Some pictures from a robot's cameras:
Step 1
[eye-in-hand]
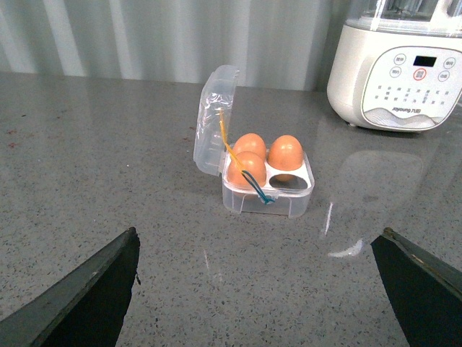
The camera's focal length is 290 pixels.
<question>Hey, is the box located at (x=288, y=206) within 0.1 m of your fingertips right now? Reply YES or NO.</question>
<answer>NO</answer>
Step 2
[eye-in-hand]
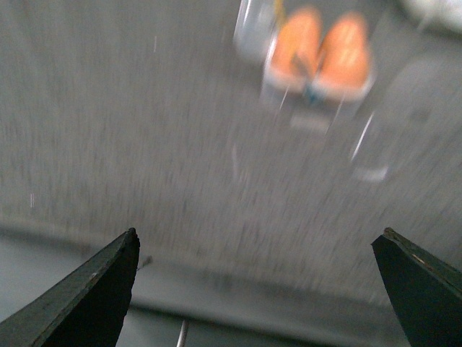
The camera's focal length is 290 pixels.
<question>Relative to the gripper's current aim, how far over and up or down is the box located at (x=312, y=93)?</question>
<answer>0.063 m right, 0.007 m up</answer>
